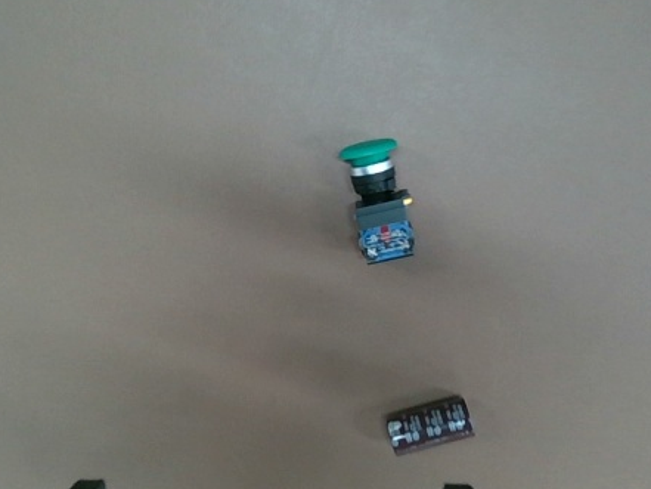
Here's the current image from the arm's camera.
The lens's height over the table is 16.0 inches.
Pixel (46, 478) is 0.0 inches above the table.
